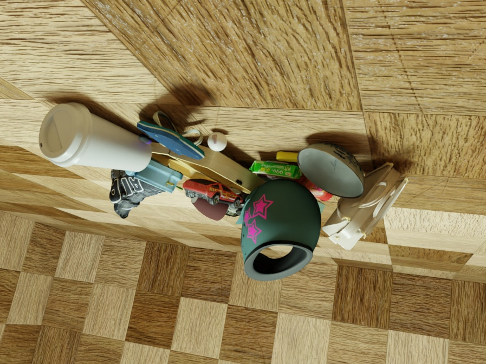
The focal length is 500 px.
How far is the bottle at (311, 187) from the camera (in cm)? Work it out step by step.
Edges: (296, 178), (328, 200)
Real size ≈ 9.7 cm
Apparent size = √((328 - 296)² + (200 - 178)²) = 39 px
Distance from the camera = focal length × real size / apparent size = 500 × 9.7 / 39 = 124.4 cm
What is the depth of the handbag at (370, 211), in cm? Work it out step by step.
Edges: (392, 162), (330, 240)
Real size ≈ 20.9 cm
Apparent size = √((392 - 330)² + (240 - 162)²) = 100 px
Distance from the camera = focal length × real size / apparent size = 500 × 20.9 / 100 = 104.5 cm
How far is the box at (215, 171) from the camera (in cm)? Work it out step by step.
Edges: (151, 148), (264, 180)
Real size ≈ 28.9 cm
Apparent size = √((264 - 151)² + (180 - 148)²) = 117 px
Distance from the camera = focal length × real size / apparent size = 500 × 28.9 / 117 = 123.5 cm
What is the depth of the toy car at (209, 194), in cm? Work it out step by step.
Edges: (182, 183), (242, 202)
Real size ≈ 15.6 cm
Apparent size = √((242 - 182)² + (202 - 183)²) = 63 px
Distance from the camera = focal length × real size / apparent size = 500 × 15.6 / 63 = 123.8 cm
